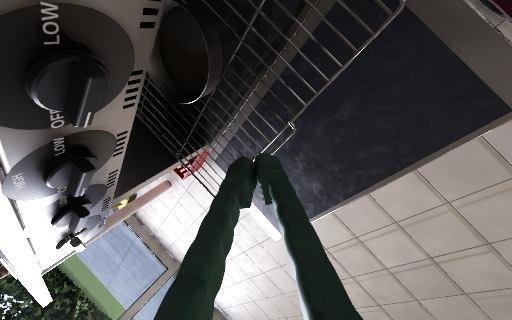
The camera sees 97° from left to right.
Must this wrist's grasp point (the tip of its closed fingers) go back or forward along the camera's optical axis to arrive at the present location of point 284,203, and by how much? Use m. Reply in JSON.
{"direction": "back", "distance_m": 0.065}

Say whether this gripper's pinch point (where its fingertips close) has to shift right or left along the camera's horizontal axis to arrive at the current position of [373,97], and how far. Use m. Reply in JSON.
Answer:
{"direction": "right", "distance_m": 0.237}

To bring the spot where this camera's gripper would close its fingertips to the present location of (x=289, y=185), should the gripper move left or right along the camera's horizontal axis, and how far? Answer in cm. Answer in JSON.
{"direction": "right", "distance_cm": 1.8}

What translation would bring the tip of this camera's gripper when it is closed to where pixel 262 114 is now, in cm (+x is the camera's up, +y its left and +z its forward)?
(13.1, -1.8, 44.2)

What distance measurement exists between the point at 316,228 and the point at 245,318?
1480mm

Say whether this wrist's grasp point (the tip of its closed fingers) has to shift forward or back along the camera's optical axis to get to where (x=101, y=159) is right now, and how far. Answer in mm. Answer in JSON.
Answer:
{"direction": "forward", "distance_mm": 129}

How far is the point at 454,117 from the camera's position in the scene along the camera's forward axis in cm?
40.7

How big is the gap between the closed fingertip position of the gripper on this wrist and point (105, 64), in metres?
0.155

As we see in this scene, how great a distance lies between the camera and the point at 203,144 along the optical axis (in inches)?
32.65

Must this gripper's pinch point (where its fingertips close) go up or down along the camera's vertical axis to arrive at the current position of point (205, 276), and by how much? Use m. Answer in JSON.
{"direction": "down", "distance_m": 0.031}

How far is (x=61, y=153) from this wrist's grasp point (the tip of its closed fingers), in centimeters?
21.1

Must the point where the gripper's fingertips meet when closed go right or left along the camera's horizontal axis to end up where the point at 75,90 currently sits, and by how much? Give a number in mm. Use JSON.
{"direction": "left", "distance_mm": 129}

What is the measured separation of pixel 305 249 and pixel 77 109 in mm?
189

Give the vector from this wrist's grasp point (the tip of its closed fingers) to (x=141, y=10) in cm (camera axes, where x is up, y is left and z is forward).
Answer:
(12.7, 9.0, 0.8)

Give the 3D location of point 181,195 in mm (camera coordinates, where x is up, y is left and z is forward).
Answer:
(-264, 555, 1704)

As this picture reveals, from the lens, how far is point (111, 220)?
1.360 metres

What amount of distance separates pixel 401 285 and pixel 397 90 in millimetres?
1049

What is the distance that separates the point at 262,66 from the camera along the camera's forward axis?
0.626 meters

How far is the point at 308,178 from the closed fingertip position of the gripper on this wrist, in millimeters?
474

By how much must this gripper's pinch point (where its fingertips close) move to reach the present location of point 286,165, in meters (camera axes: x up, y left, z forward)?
(-0.007, -0.086, 0.470)
